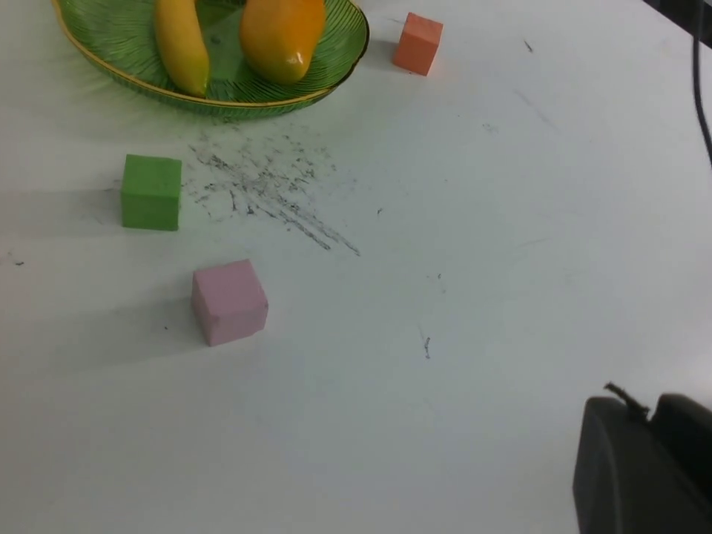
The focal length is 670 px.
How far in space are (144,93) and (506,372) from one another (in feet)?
1.11

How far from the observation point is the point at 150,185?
43.3cm

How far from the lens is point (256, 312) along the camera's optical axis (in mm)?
409

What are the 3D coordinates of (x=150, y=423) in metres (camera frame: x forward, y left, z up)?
(0.377, 0.114, -0.087)

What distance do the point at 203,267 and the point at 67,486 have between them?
0.525 feet

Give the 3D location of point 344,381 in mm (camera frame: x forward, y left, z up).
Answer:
(427, 7, -73)

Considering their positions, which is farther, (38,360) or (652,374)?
(652,374)

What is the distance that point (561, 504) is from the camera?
41.5 cm

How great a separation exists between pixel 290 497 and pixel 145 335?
13.0cm

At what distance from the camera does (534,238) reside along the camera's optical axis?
0.56 metres

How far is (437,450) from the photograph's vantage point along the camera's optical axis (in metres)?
0.41

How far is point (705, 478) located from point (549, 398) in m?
0.38

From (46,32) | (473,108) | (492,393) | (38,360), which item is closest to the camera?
(38,360)

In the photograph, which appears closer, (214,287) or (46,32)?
(214,287)

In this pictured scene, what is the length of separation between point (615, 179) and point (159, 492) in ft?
1.63

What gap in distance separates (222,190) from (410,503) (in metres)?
0.26

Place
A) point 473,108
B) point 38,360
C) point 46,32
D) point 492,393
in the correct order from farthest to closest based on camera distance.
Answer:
point 473,108
point 46,32
point 492,393
point 38,360

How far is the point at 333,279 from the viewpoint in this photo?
0.48 m

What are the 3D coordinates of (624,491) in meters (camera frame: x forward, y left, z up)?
(0.083, -0.034, -0.028)

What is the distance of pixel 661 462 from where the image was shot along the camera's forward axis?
0.09m

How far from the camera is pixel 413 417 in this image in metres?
0.42

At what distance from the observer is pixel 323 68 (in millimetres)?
584

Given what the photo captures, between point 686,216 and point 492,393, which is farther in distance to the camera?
point 686,216
